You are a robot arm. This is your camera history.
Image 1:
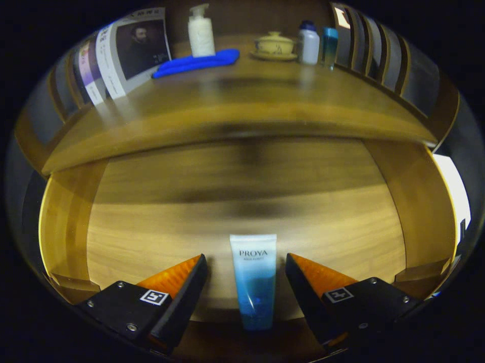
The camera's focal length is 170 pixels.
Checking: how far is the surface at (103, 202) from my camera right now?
19.9 centimeters
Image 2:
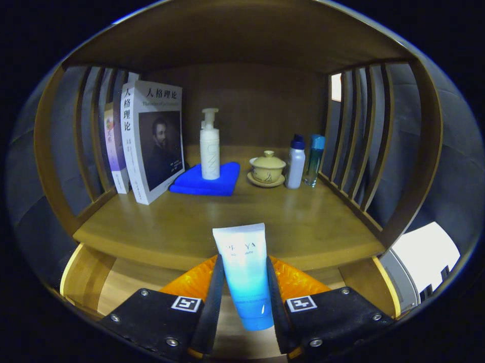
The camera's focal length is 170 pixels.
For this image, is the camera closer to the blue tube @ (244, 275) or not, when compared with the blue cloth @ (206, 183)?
yes
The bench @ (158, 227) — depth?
22.8 centimeters
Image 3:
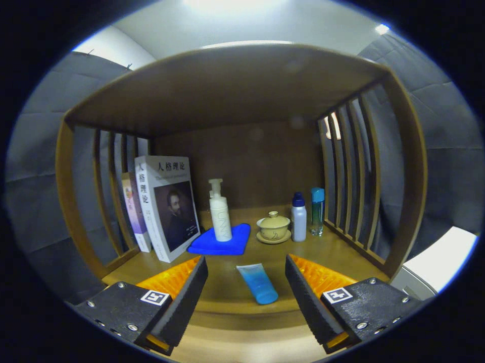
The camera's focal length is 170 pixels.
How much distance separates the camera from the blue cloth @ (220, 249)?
35.1 centimeters
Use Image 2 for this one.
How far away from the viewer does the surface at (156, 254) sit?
17.5 centimeters
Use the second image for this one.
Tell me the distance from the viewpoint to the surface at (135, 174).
25.6 centimeters
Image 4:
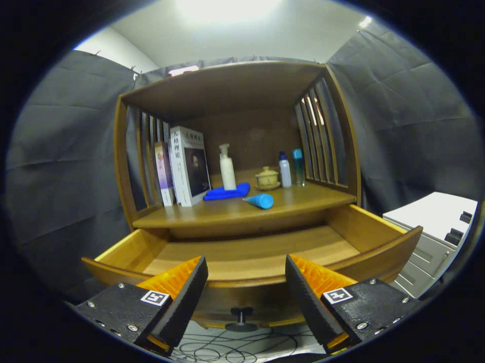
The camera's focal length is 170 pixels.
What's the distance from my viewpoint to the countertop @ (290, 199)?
39.7 centimeters
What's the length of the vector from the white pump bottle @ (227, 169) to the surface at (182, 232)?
27.8 centimeters
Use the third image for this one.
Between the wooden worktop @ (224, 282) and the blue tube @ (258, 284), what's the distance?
6.4 centimeters
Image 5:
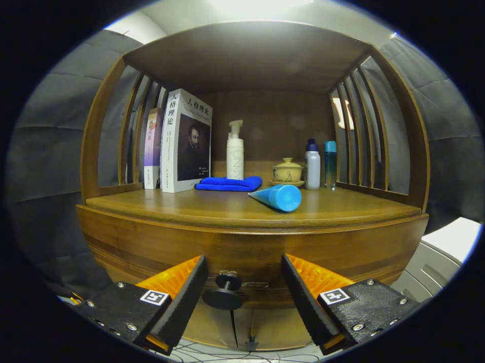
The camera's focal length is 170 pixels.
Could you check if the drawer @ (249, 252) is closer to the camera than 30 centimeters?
yes
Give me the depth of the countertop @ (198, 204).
22.2 centimeters
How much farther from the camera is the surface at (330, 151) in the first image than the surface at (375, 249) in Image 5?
9.7 centimeters
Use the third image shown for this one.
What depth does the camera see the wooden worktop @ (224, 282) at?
23.9 centimeters
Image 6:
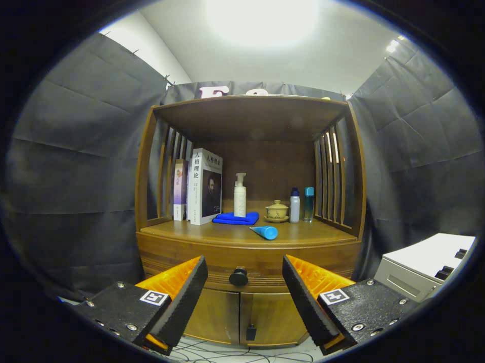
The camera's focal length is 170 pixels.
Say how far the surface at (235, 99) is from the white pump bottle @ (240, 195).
36.4 centimeters
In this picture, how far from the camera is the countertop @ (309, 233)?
39.1 centimeters
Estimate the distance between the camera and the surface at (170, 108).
39.6 centimeters
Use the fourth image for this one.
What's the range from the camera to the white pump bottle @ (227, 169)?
56.1 centimeters
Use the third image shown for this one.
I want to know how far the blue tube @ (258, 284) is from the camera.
21.5 centimeters
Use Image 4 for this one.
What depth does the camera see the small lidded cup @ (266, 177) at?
53.5 centimeters
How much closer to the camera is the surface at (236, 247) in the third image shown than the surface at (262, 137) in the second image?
8.9 centimeters
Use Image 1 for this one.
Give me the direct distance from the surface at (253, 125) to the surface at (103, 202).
26.9 centimeters
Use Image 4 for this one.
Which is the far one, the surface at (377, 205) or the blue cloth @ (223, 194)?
the surface at (377, 205)
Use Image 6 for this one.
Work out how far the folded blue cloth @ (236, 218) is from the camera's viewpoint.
52.2 centimeters
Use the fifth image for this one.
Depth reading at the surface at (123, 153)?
29.5 centimeters
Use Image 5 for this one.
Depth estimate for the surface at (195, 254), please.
14.3 centimeters
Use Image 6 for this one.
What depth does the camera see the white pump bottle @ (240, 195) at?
58.2 centimeters
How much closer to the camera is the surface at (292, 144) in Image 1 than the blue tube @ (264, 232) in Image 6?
9.7 centimeters
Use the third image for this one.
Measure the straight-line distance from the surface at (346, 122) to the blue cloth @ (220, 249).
43.4 centimeters
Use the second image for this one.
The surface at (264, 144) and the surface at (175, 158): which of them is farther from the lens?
the surface at (264, 144)
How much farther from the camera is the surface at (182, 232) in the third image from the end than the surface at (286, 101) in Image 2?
7.2 centimeters
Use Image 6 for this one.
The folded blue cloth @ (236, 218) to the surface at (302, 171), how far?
36.8 centimeters
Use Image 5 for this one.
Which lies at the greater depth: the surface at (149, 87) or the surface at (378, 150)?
the surface at (149, 87)
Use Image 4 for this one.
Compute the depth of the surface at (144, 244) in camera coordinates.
32.4 centimeters
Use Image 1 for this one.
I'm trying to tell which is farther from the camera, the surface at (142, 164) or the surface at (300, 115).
the surface at (142, 164)
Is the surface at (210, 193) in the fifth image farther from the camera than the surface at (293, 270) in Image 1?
yes
